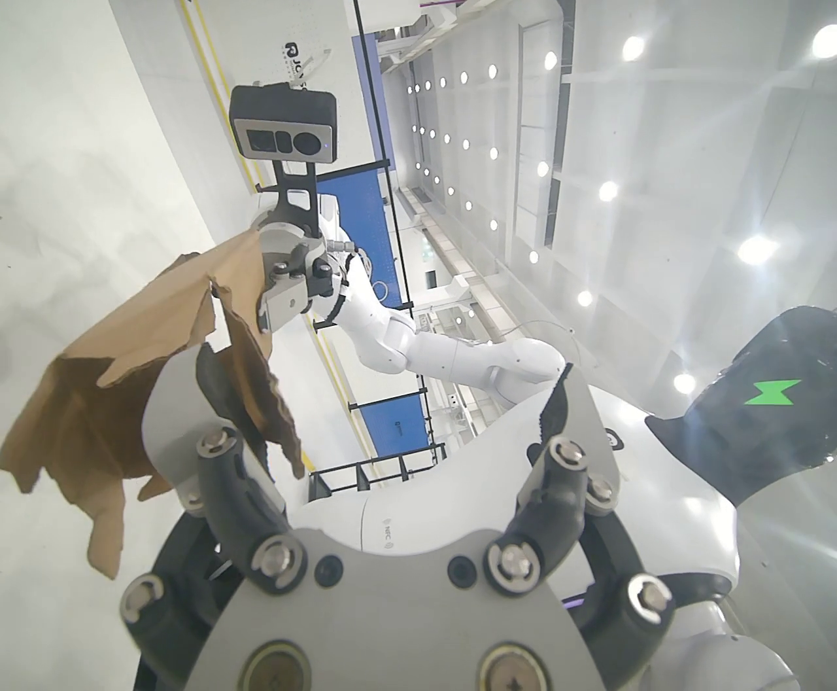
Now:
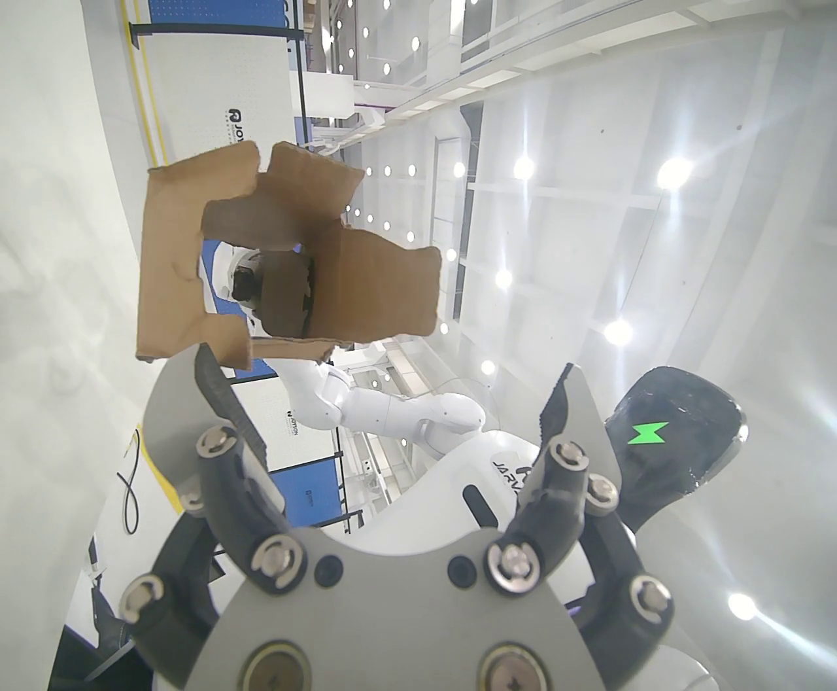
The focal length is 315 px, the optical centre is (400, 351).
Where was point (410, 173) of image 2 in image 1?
[490, 76]
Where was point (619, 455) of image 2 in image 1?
[725, 420]
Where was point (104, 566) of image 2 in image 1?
hidden
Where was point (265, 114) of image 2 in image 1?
[322, 41]
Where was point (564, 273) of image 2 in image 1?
[689, 178]
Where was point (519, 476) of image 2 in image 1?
hidden
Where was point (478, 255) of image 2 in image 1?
[576, 165]
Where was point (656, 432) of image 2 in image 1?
[784, 391]
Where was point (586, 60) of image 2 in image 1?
out of view
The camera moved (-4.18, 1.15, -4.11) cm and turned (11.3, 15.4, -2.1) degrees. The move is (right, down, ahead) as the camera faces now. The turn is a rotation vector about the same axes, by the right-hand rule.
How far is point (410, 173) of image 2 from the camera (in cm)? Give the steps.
In image 1: (490, 76)
Lens distortion: too large to triangulate
Depth ≈ 651.5 cm
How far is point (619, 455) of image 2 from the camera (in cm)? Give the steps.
In image 1: (725, 420)
Lens distortion: too large to triangulate
Depth ≈ 47.3 cm
